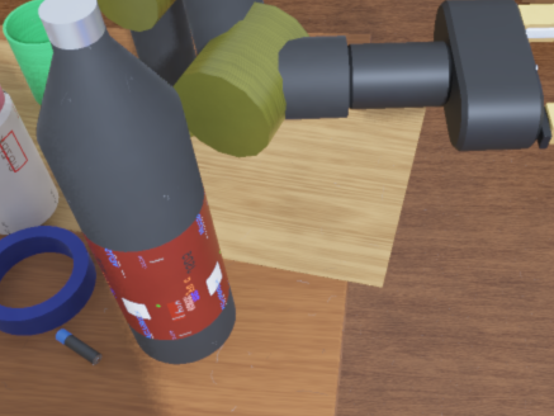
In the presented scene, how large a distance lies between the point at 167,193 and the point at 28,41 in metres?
0.451

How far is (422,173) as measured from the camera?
1770 mm

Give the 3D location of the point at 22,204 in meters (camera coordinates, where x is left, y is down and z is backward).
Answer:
(0.230, -0.002, -0.678)

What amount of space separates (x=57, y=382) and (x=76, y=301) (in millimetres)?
71

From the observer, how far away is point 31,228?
67.9 cm

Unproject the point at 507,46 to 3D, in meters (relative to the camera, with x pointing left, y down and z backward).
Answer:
(-0.156, -0.109, -0.489)

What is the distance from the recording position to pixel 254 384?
58.2 cm

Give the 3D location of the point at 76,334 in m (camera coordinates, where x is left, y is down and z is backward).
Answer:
(0.170, 0.108, -0.630)

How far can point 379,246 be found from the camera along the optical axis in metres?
0.657

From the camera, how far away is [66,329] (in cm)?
63.4

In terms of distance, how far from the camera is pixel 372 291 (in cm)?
156.6

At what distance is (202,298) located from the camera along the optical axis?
1.798ft

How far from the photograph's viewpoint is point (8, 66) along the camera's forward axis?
87.6cm

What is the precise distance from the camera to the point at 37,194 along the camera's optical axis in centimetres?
68.5
